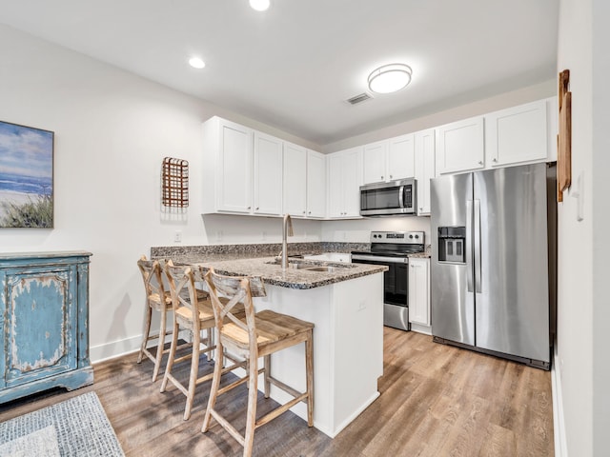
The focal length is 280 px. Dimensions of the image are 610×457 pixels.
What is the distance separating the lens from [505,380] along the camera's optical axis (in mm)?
2301

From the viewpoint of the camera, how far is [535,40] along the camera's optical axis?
7.82 ft

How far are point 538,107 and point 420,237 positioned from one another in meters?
1.85

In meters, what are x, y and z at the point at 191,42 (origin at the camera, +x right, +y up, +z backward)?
(-0.98, 1.60, -2.42)

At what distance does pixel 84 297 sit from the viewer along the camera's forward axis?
221 centimetres

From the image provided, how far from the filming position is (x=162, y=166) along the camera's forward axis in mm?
3098

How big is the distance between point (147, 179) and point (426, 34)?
2958mm

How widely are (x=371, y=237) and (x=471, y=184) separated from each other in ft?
5.88

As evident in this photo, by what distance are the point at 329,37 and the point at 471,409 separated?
300 cm

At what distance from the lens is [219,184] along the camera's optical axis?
324 centimetres

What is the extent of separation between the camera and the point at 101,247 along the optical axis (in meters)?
2.68

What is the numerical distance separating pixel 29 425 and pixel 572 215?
10.4ft

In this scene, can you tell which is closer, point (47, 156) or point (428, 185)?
point (47, 156)

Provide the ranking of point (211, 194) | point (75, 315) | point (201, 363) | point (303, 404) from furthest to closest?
point (211, 194) > point (201, 363) > point (75, 315) > point (303, 404)

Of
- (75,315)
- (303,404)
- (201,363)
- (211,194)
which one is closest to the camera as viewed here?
(303,404)

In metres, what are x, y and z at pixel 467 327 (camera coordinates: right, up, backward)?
(1.64, -0.99, -2.84)

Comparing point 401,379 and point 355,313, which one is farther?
point 401,379

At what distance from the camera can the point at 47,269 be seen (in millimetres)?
2053

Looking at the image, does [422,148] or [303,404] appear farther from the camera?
[422,148]

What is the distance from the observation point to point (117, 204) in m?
2.79

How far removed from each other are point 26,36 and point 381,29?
9.52 ft

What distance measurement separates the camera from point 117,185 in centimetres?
279

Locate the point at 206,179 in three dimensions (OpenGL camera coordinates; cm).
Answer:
(-117, 58, -334)
